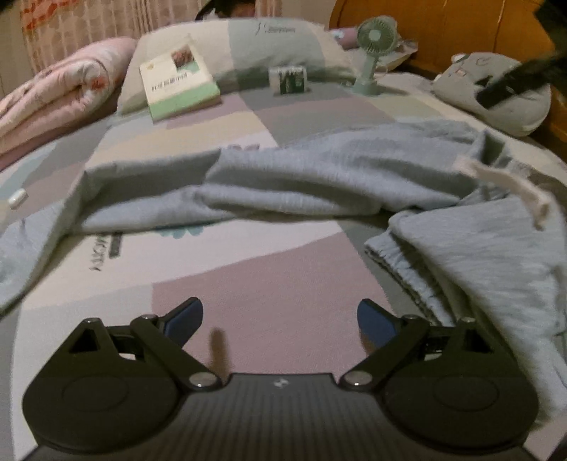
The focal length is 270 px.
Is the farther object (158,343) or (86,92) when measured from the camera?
(86,92)

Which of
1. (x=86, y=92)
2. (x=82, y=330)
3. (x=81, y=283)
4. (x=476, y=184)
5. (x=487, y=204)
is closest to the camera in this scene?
(x=82, y=330)

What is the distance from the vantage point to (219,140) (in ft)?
1.281

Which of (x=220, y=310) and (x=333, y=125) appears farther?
(x=333, y=125)

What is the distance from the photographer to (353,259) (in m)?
0.211

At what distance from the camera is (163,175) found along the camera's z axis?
26.6cm

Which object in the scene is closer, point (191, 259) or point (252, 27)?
point (191, 259)

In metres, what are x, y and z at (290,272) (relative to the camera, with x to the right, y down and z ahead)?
(0.007, 0.026, 0.206)

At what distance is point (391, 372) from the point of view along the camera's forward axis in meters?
0.060

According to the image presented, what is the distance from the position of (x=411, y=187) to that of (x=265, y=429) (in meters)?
0.211

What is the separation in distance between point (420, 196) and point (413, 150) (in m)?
0.128

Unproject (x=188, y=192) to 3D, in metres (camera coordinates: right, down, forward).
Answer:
(-0.094, -0.047, 0.252)

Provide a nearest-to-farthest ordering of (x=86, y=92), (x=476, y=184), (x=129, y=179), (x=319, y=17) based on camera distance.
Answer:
1. (x=476, y=184)
2. (x=129, y=179)
3. (x=86, y=92)
4. (x=319, y=17)

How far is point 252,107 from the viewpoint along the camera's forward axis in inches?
19.48

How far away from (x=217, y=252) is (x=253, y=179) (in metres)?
0.079

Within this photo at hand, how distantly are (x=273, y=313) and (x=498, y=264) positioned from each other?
15.1cm

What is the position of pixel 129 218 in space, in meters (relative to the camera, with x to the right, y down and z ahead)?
(-0.162, -0.022, 0.249)

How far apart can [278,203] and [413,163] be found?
0.126 metres

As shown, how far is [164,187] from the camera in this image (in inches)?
10.74

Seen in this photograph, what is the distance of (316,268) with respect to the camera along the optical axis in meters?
0.207

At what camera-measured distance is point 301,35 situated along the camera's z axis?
57.7 centimetres

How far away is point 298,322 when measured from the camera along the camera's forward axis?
0.575 feet

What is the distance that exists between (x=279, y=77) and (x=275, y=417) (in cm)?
61.5
